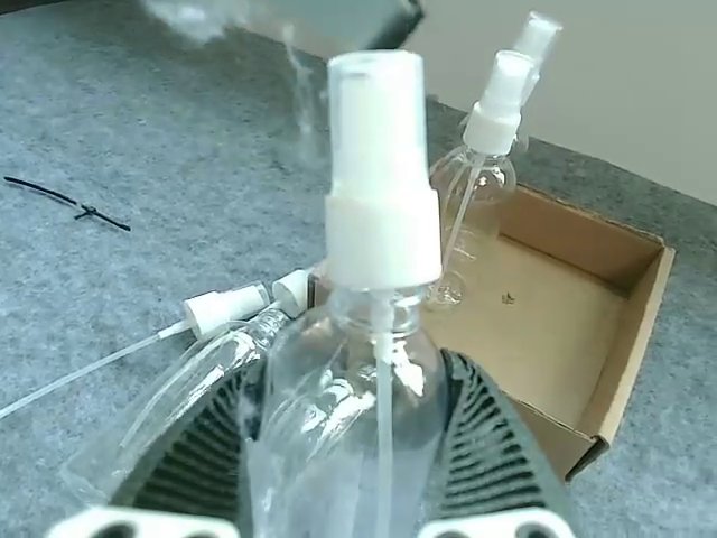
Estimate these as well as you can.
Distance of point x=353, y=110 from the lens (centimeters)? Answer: 9.2
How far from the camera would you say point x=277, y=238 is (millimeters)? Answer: 332
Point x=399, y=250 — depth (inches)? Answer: 3.8
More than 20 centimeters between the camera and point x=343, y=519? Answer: Nope.
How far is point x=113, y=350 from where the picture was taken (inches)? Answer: 10.2
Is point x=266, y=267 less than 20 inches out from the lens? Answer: Yep.
